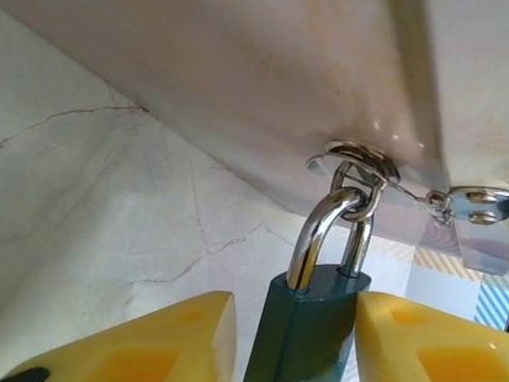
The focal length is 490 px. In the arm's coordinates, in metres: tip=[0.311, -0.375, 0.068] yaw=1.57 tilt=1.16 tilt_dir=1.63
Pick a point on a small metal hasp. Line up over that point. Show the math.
Small metal hasp: pixel (359, 165)
Going straight down, the gripper lands at: (295, 316)
Gap right in the image ≈ 0.016 m
Gap up in the image ≈ 0.027 m
Image right, in the arm's axes = (cos(yaw), sin(yaw)) = (cos(1.57), sin(1.57)) = (0.001, 1.000)
Image up, in the arm's axes = (-sin(yaw), cos(yaw)) = (-1.000, 0.001)
Move = gap right × image right + gap up × image up = 0.016 × (0.001, 1.000) + 0.027 × (-1.000, 0.001) = (-0.027, 0.016) m
New position = tip + move = (0.311, -0.375) + (-0.027, 0.016) = (0.284, -0.359) m
Distance to move = √((-0.027)² + 0.016²) = 0.031 m
Already lined up (within 0.02 m)? 0.031 ≥ 0.02, so no
